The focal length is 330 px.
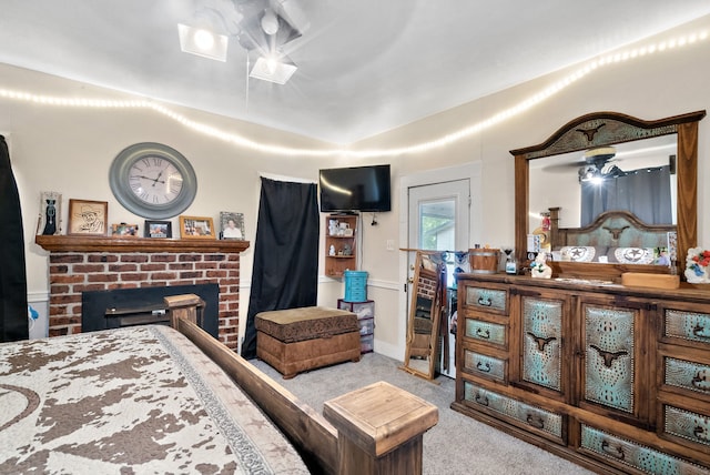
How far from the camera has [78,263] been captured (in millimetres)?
2672

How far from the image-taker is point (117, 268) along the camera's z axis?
2826mm

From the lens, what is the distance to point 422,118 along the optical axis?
139 inches

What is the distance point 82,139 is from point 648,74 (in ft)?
13.9

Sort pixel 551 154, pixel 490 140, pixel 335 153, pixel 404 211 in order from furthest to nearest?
1. pixel 335 153
2. pixel 404 211
3. pixel 490 140
4. pixel 551 154

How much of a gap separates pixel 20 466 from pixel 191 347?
2.48ft

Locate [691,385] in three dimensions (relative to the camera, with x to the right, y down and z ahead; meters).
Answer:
(1.64, 0.72, 1.59)

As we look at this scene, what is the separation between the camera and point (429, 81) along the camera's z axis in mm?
2762

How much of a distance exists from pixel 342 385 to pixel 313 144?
113 inches

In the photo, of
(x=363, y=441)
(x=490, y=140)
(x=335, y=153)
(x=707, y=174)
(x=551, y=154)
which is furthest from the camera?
(x=335, y=153)

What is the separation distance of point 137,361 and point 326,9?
199cm

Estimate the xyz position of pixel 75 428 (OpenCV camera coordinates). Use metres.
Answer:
(-0.67, 0.46, 0.79)

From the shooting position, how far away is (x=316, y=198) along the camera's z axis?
13.5 feet

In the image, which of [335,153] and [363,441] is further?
[335,153]

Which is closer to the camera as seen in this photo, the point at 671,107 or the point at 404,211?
the point at 671,107

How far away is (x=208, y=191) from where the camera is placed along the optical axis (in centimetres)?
339

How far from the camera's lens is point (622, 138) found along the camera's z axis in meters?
2.13

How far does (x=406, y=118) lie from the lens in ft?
11.8

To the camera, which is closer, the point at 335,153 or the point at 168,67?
the point at 168,67

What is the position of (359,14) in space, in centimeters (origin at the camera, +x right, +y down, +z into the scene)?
(3, -131, 193)

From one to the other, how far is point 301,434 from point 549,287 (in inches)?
75.4

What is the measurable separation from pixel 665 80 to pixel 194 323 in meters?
3.26

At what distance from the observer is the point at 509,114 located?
9.16 feet
